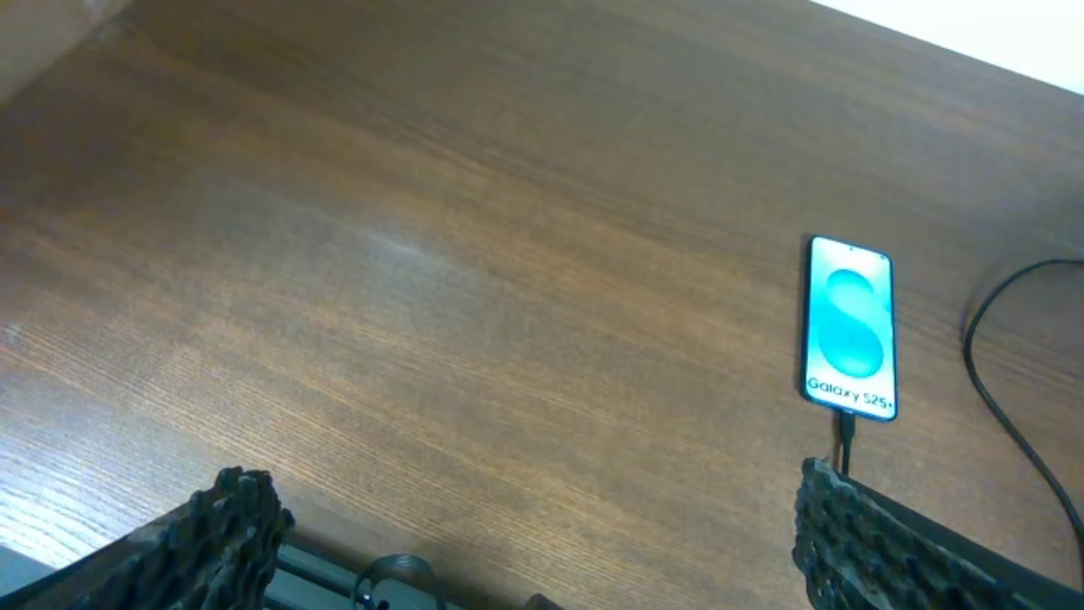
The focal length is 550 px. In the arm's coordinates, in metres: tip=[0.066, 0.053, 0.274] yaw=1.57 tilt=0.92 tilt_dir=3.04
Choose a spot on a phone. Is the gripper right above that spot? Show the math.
Phone: at (849, 346)
Spot straight below the gripper: (481, 555)
Gap right in the image ≈ 0.290 m
Gap up in the image ≈ 0.156 m
Image right, in the arm's axes = (cos(yaw), sin(yaw)) = (cos(1.57), sin(1.57)) = (0.001, 1.000)
Image up, in the arm's axes = (-sin(yaw), cos(yaw)) = (-1.000, 0.001)
Move = gap right * image right + gap up * image up = 0.290 * (0.001, 1.000) + 0.156 * (-1.000, 0.001) = (-0.156, 0.290) m
Target = tip + move = (0.066, 0.053) + (-0.156, 0.290) = (-0.090, 0.343) m
Length of the move = sqrt((-0.156)^2 + 0.290^2) = 0.329 m
Lined up (within 0.02 m)? 0.329 >= 0.02, so no
